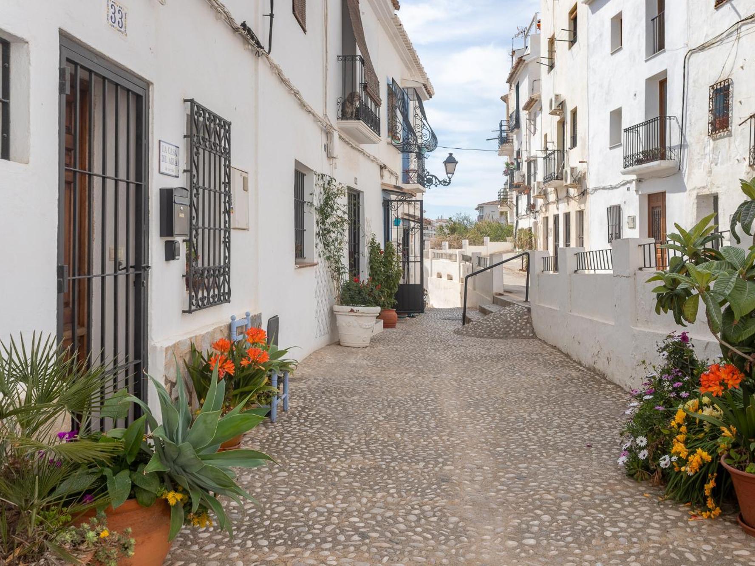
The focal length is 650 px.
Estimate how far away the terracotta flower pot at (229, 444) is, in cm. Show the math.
Endpoints: (218, 450), (242, 438)
Physical span ~ 19.5 cm
Apparent span = sqrt((242 - 218)**2 + (450 - 438)**2) = 27 px
Distance from the camera = focal length * physical span / apparent span = 650 * 19.5 / 27 = 469.4 cm
